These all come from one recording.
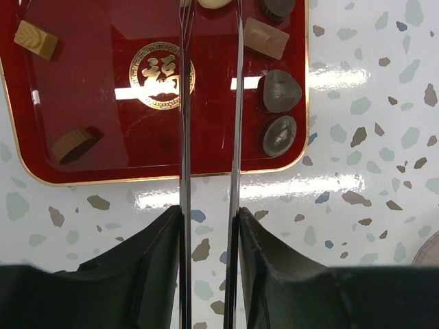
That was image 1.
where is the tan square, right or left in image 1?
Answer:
left
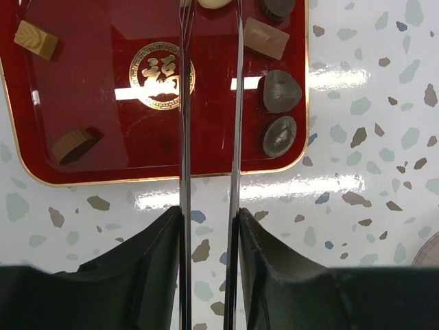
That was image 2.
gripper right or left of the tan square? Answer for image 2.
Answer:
right
